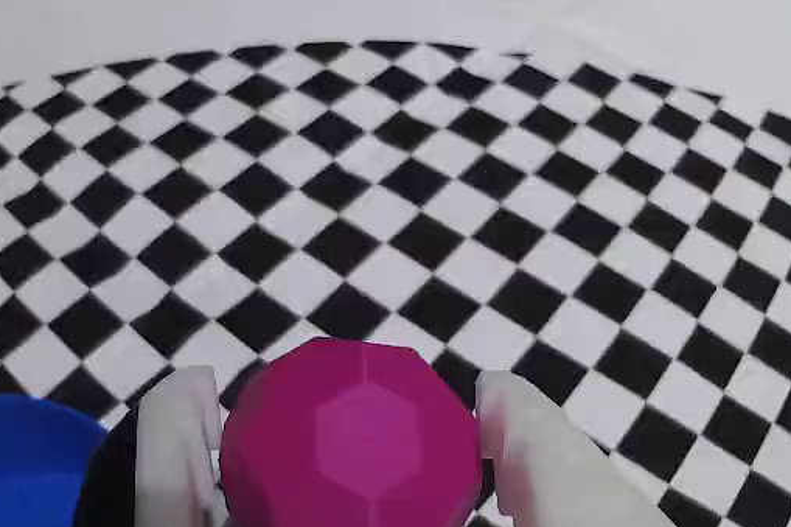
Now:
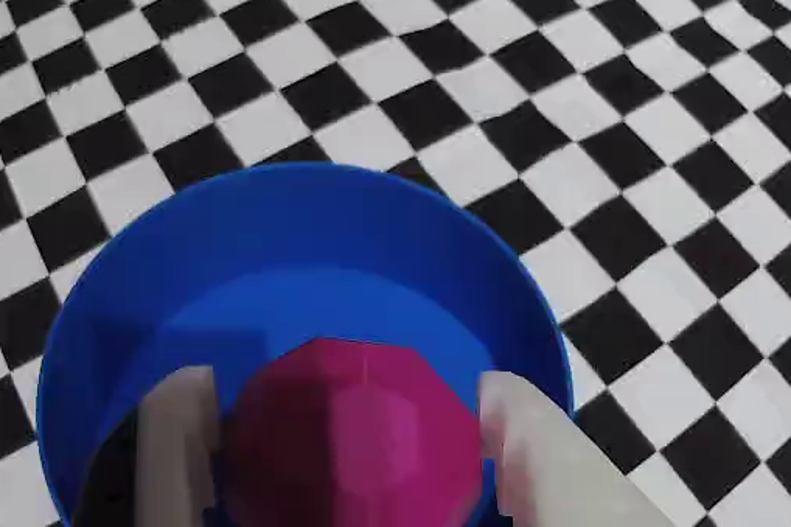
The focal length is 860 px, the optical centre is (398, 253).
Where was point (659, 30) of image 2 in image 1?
[290, 189]
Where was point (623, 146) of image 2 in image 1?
[257, 312]
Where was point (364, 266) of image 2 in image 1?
[48, 467]
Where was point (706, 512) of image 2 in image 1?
out of view
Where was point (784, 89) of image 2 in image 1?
[420, 209]
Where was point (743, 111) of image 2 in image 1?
[376, 244]
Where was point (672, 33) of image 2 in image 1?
[302, 188]
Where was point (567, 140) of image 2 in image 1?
[206, 320]
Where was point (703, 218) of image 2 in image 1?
hidden
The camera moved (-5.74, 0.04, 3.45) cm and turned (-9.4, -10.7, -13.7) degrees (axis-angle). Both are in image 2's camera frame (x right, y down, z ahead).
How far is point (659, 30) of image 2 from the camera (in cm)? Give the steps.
Match in image 1: (290, 189)
Lens distortion: too large to triangulate
Depth ≈ 26.5 cm
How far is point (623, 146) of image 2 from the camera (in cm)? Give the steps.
Match in image 1: (257, 312)
Lens distortion: too large to triangulate
Depth ≈ 23.8 cm
